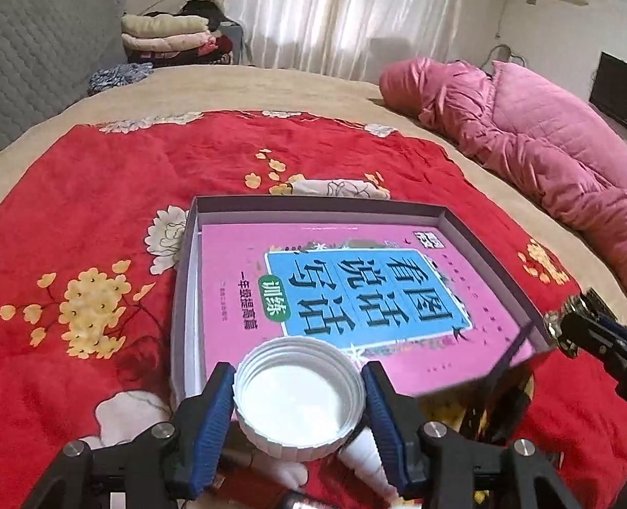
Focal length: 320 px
Estimate the camera's range to pixel (332, 230). [m] Digits only.
0.33
If you stretched a string from pixel (319, 69) straight to pixel (514, 322), how long would it be (m)? Digits only.
2.78
Which one is closer up, pixel (366, 259) or pixel (465, 168)?
pixel (366, 259)
What's the range from the camera to pixel (514, 322) (m)? Digits only.
0.26
